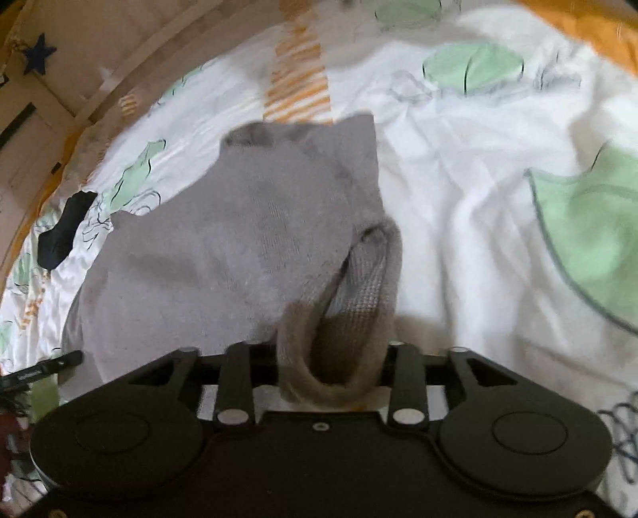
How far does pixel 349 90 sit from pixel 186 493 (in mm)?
346

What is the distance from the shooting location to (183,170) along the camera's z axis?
1.263ft

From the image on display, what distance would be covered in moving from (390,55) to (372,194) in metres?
0.246

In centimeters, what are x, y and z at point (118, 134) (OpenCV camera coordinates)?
(-78.5, -49.5, 86.0)

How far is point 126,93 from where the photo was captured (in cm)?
96.5

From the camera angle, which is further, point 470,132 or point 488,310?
point 470,132

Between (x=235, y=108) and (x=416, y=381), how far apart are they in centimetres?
47.2

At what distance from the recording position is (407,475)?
0.041 m

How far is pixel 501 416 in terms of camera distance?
50 mm

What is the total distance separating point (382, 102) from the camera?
0.245 metres

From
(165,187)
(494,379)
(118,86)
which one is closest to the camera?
(494,379)

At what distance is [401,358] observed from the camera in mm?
85

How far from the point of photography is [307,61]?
385 millimetres

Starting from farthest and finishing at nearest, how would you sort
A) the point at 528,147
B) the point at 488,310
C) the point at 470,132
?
the point at 470,132, the point at 528,147, the point at 488,310

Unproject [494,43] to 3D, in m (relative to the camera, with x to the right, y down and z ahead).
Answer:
(0.190, -0.245, 0.218)

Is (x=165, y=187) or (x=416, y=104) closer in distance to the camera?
(x=416, y=104)

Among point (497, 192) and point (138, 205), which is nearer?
point (497, 192)

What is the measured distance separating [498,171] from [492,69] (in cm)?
15.4

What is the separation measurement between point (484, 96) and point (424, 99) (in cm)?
5.4

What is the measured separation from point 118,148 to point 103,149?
232 mm

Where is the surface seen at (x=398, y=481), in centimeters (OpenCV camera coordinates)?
(1.3, 3.7, 4.0)

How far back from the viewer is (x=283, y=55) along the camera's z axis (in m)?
0.445

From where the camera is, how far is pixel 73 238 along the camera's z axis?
22.02 inches
